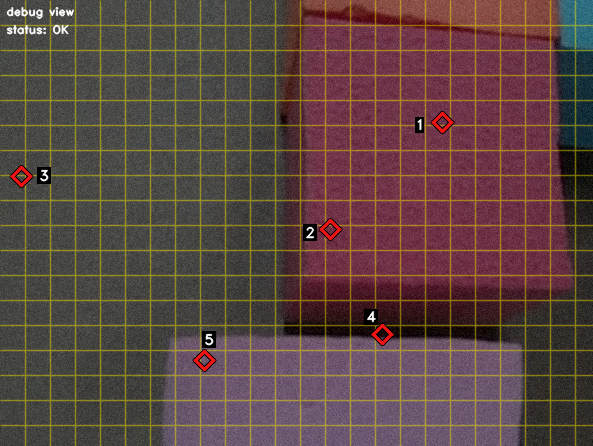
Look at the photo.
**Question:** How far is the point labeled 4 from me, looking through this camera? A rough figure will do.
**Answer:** 21 cm

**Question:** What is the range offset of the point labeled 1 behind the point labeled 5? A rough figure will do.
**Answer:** 4 cm

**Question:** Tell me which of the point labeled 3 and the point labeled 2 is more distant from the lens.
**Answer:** the point labeled 3

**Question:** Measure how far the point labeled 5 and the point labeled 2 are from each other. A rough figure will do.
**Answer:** 4 cm

